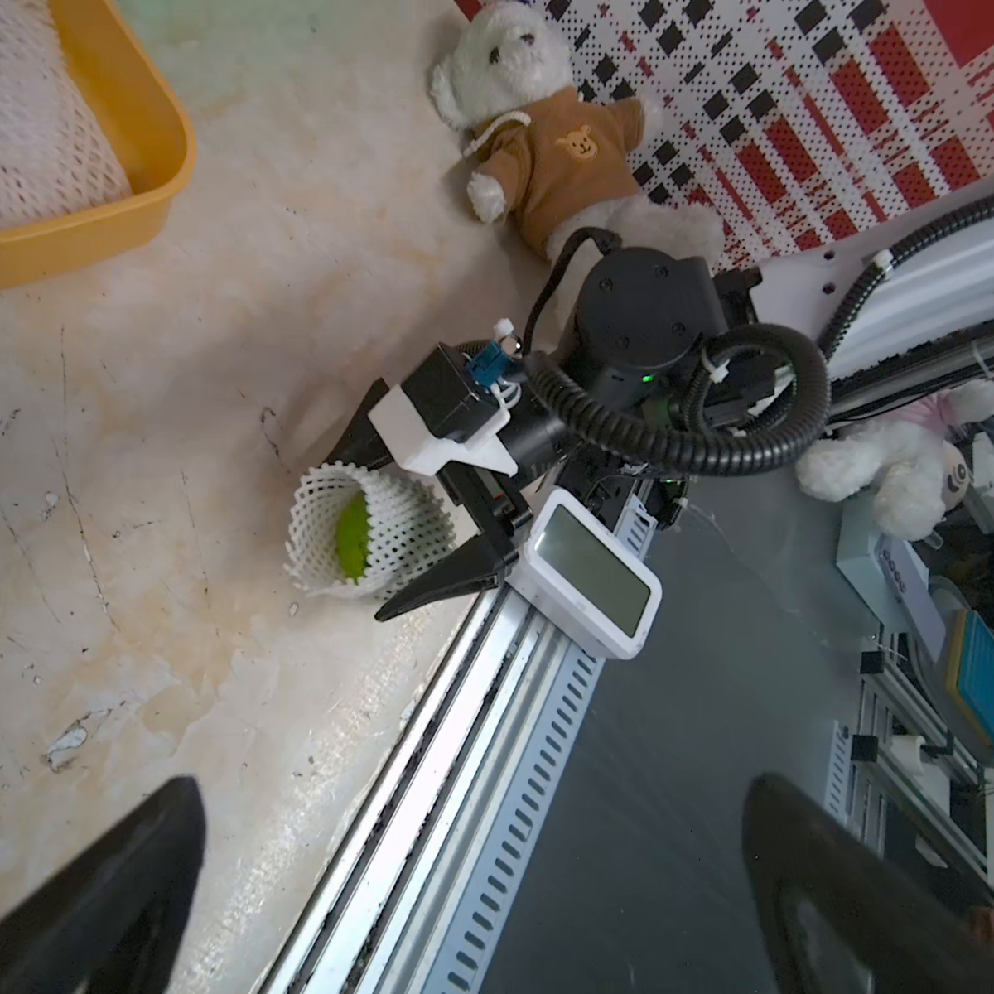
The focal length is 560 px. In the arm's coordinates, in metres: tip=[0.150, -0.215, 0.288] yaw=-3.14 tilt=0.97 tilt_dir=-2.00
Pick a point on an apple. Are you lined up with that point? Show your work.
Apple: pixel (352, 541)
Where the gripper would land, going straight down: (219, 753)
Offset right in the image ≈ 0.046 m
Offset up in the image ≈ 0.108 m
Image right, in the arm's axes = (cos(yaw), sin(yaw)) = (cos(-3.14), sin(-3.14)) = (-1.000, -0.002)
Image up, in the arm's axes = (-sin(yaw), cos(yaw)) = (0.002, -1.000)
Move = offset right × image right + offset up × image up = 0.046 × (-1.000, -0.002) + 0.108 × (0.002, -1.000) = (-0.046, -0.108) m
New position = tip + move = (0.150, -0.215) + (-0.046, -0.108) = (0.104, -0.323) m
Distance to move = √((-0.046)² + (-0.108)²) = 0.117 m
Lined up (within 0.02 m)? 0.117 ≥ 0.02, so no
